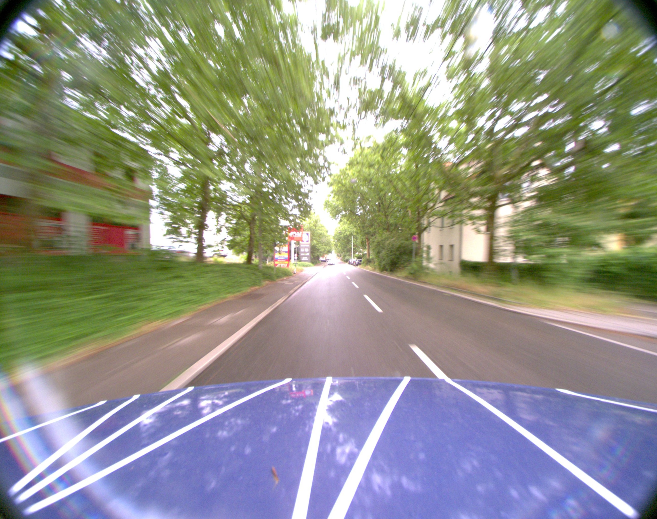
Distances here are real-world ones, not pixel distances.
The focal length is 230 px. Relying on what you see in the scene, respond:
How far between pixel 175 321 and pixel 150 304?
0.69 meters

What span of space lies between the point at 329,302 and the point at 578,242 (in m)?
7.74

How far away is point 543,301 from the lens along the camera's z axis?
6.56m

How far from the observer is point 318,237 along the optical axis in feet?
178

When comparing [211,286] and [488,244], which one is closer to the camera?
[211,286]

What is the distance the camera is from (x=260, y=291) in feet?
37.4

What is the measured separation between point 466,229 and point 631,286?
455 inches

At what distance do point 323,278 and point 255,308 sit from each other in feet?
42.2

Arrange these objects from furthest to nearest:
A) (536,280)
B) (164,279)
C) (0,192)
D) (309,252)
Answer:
1. (309,252)
2. (0,192)
3. (536,280)
4. (164,279)

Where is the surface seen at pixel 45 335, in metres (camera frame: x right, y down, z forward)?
(-4.33, 1.12, 3.52)

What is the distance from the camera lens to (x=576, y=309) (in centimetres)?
635

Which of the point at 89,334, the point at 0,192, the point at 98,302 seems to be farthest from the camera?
the point at 0,192

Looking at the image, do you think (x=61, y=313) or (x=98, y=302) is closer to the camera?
(x=61, y=313)

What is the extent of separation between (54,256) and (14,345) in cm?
391

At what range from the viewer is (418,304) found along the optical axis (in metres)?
8.17

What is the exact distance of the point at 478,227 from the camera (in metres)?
20.4

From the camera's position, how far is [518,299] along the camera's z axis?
709 cm

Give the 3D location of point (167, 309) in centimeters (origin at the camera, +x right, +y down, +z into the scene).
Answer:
(-415, 120, 589)

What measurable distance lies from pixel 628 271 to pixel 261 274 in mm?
17993

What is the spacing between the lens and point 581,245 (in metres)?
6.58

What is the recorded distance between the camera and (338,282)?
54.3 feet

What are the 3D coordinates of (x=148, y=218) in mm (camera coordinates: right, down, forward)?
(-3839, -924, 4891)

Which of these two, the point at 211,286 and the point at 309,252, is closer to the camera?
the point at 211,286
